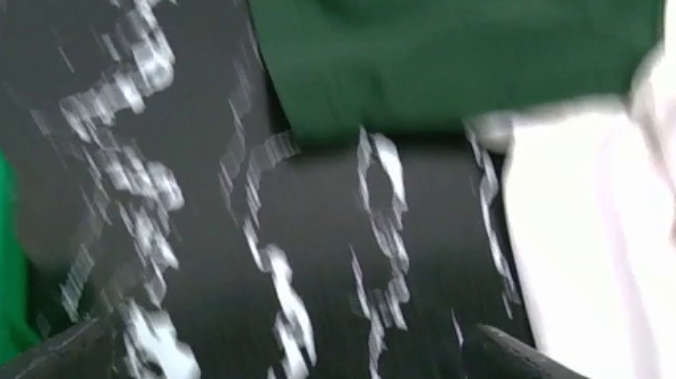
[request] Is it the white cloth at (654, 213) or the dark green sleeve at (419, 5) that's closer to the gripper fingers? Use a full sentence.
[reply] Considering the white cloth at (654, 213) and the dark green sleeve at (419, 5), the one nearest the gripper tips turns out to be the white cloth.
